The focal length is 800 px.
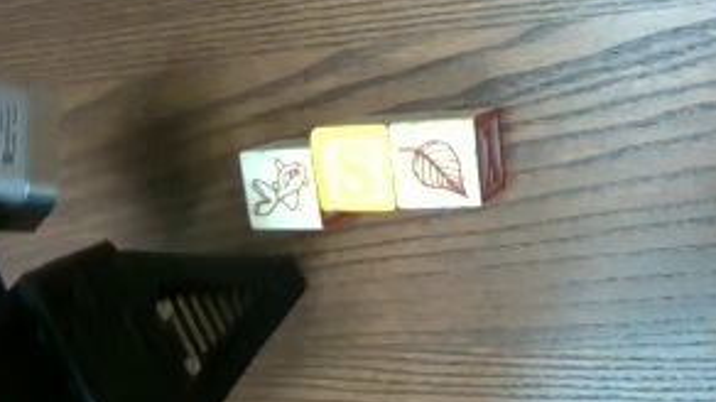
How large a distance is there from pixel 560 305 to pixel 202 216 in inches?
6.22

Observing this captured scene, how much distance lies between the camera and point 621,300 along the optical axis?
278 millimetres

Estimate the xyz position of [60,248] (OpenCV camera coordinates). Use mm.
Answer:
(-139, 23, 395)

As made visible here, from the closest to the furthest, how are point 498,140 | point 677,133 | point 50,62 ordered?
point 677,133
point 498,140
point 50,62

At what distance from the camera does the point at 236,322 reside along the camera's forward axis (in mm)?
295

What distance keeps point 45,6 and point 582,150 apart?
238 mm

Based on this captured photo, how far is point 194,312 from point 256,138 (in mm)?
80

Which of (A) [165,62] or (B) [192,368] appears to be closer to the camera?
(B) [192,368]

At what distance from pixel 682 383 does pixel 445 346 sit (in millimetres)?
92

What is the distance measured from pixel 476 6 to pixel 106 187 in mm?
190

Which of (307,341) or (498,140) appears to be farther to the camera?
(307,341)

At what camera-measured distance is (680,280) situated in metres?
0.27

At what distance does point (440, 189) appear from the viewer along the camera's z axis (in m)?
0.27

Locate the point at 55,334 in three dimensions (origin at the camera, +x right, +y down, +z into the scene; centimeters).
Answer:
(-8.6, 3.9, 23.8)

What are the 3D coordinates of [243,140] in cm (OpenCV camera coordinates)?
(-4.5, -2.4, 33.3)

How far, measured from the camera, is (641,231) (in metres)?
0.27

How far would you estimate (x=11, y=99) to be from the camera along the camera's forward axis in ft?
0.88

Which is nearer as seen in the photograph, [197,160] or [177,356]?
[177,356]

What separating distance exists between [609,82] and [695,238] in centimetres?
6.1

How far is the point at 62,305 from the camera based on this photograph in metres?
0.24

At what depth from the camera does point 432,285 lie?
0.31m

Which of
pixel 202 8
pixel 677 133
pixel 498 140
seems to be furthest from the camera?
pixel 202 8

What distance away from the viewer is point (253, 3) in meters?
0.32
